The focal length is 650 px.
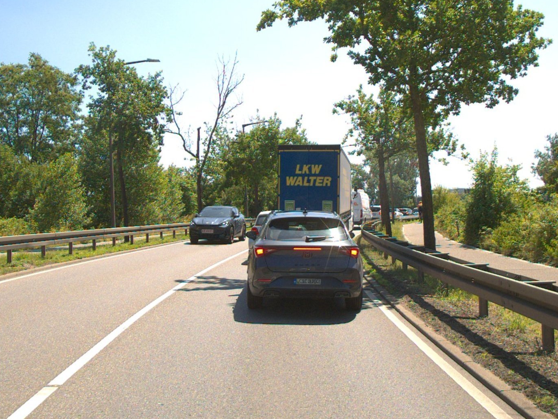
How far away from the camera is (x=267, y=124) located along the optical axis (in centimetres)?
4990

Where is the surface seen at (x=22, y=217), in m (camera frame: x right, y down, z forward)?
(-15.81, 0.50, 39.76)

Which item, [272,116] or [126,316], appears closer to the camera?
[126,316]

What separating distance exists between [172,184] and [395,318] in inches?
1613

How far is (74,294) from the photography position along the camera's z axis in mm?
11107

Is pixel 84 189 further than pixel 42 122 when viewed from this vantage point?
No

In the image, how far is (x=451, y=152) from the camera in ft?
87.9

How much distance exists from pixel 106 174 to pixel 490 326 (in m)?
35.3

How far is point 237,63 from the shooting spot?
3880 centimetres

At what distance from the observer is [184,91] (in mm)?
35694

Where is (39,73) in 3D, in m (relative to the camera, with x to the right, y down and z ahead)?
(-19.32, -10.45, 52.03)

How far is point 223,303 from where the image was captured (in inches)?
413

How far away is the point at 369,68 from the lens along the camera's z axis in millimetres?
15580

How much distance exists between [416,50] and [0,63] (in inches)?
1857

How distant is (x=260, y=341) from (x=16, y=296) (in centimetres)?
544

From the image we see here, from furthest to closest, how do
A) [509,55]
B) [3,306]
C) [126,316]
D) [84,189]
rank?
1. [84,189]
2. [509,55]
3. [3,306]
4. [126,316]

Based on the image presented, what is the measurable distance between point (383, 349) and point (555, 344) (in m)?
1.75

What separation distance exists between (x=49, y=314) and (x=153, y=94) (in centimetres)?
1781

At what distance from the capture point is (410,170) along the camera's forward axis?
37.2 meters

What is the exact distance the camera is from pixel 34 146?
163 feet

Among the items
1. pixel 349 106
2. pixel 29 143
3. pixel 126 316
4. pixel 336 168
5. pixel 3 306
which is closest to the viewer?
pixel 126 316

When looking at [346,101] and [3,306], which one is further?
[346,101]

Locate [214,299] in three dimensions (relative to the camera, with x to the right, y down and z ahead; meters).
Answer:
(-1.08, 1.42, 10.95)
